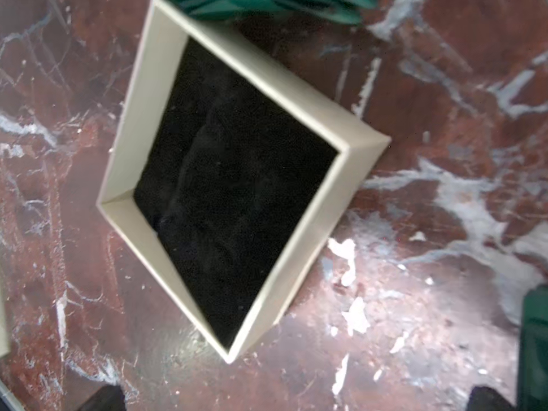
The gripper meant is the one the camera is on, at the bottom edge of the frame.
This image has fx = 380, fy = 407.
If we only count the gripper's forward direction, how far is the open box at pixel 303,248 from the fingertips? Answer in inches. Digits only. 1.5
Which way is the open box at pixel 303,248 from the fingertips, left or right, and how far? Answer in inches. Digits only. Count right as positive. 0.1
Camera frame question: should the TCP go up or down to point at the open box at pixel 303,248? up
